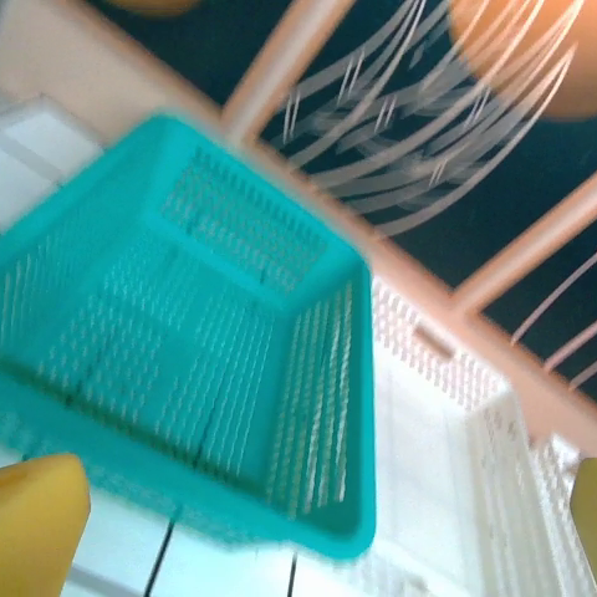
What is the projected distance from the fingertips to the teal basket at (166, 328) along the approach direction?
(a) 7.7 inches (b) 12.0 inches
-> (b) 12.0 inches
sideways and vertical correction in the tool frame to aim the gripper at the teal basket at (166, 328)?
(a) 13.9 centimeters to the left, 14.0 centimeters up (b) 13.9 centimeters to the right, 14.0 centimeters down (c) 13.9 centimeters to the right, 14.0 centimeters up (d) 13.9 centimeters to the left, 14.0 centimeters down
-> (d) 13.9 centimeters to the left, 14.0 centimeters down
